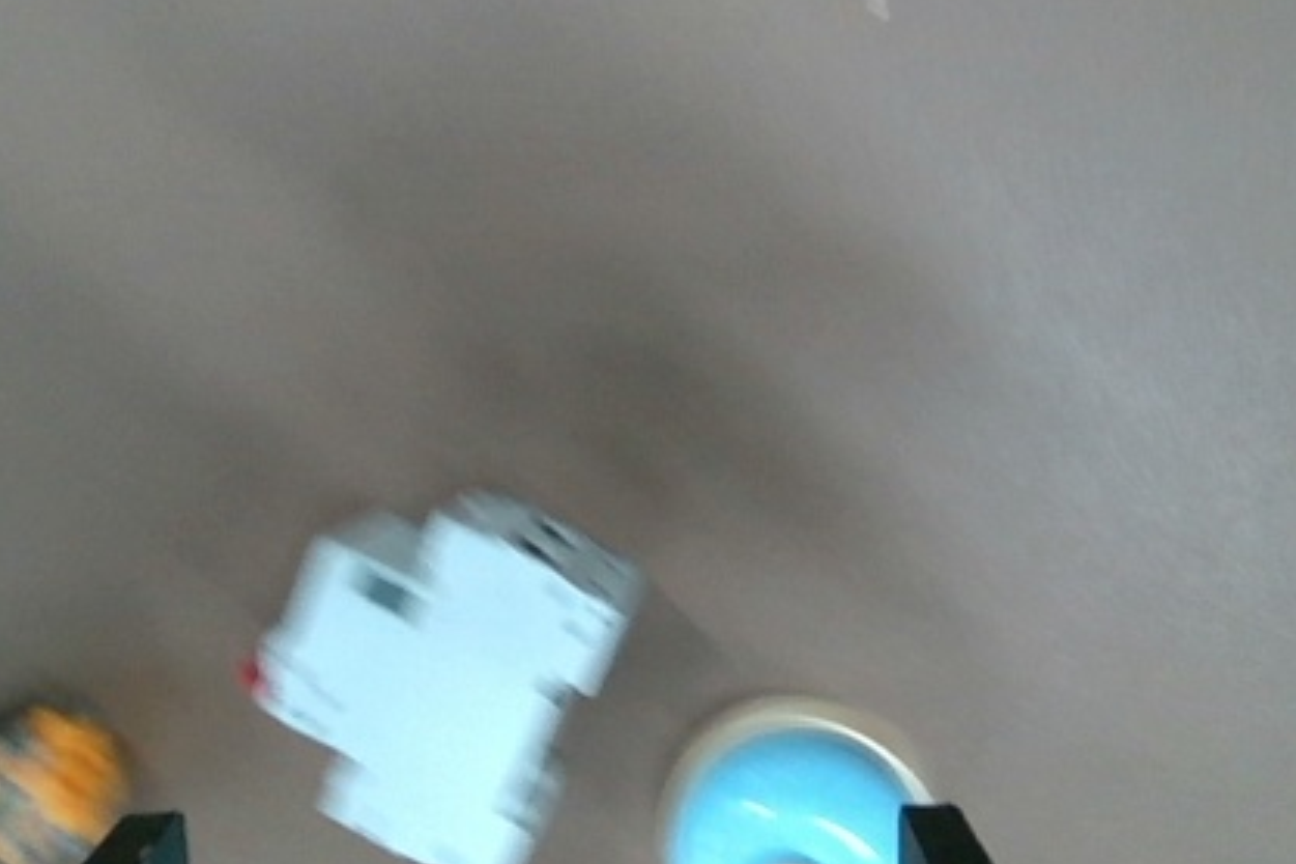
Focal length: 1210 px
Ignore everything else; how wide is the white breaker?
6.5 cm
